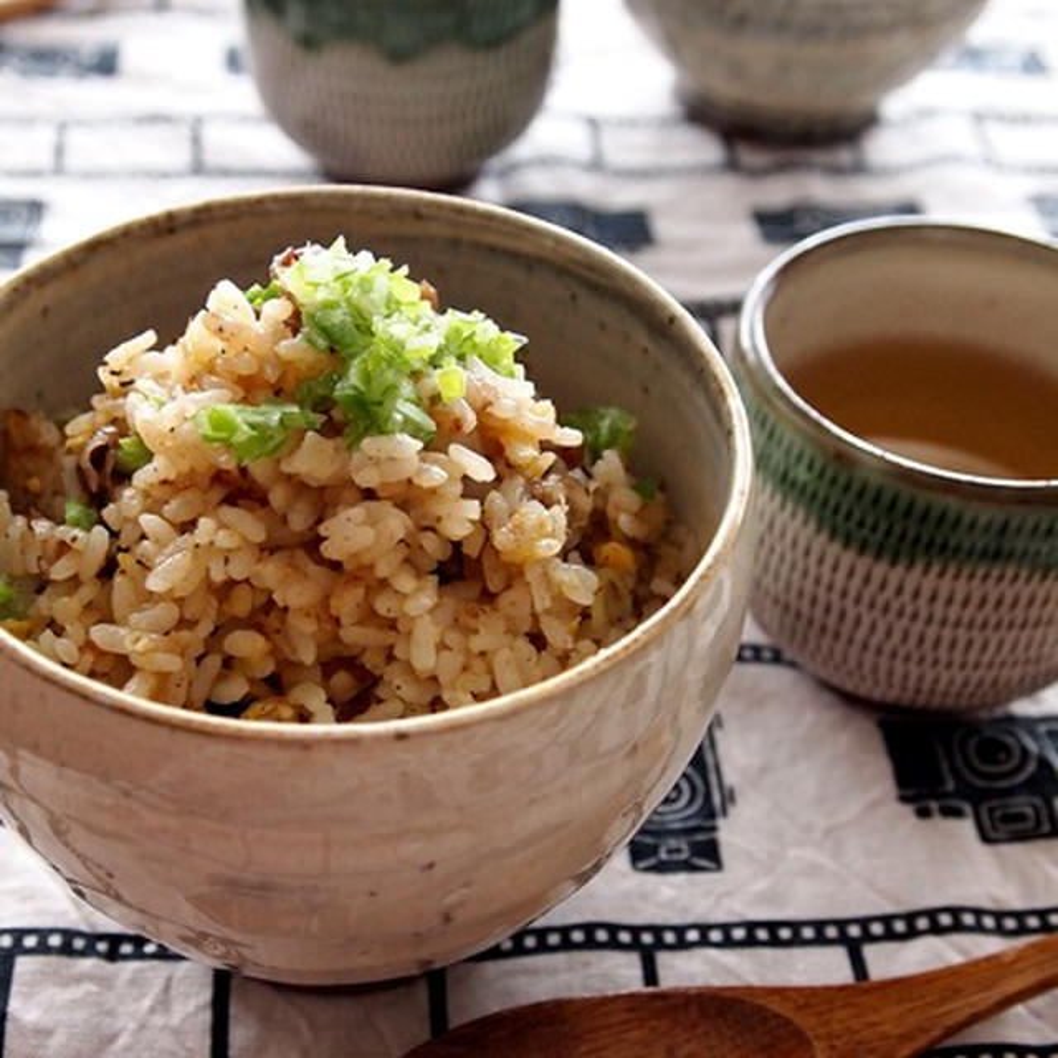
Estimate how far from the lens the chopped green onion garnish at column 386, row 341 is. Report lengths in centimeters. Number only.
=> 43.5
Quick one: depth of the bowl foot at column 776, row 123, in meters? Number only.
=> 0.707
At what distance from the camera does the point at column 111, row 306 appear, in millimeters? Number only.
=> 478
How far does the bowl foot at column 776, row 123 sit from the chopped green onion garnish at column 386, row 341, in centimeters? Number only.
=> 29.8
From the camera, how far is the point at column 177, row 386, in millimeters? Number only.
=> 447
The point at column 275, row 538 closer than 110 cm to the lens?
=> yes
